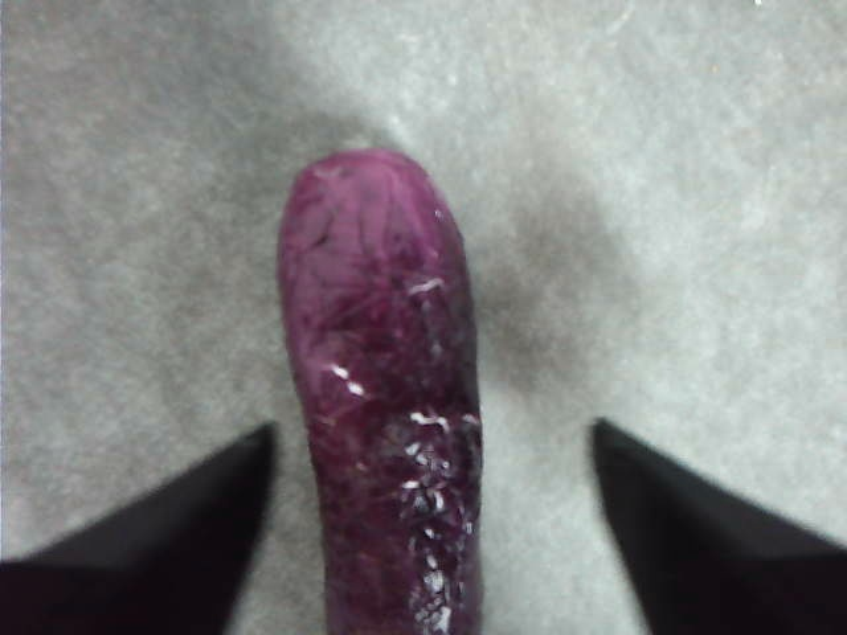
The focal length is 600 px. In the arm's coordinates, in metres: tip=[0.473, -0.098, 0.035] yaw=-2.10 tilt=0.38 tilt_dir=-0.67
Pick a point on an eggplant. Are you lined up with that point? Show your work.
Eggplant: at (385, 438)
Where the gripper would land: (433, 440)
Error right in the image ≈ -0.011 m
Error up in the image ≈ 0.004 m
Image right, in the arm's axes = (cos(yaw), sin(yaw)) = (cos(-2.10), sin(-2.10)) = (-0.505, -0.863)
Image up, in the arm's axes = (-sin(yaw), cos(yaw)) = (0.863, -0.505)
Move = error right × image right + error up × image up = -0.011 × (-0.505, -0.863) + 0.004 × (0.863, -0.505) = (0.009, 0.007) m
Goal = tip + move = (0.473, -0.098) + (0.009, 0.007) = (0.482, -0.091) m
Distance to move = √(0.009² + 0.007²) = 0.011 m
Lined up (within 0.02 m)? 0.011 < 0.02, so yes
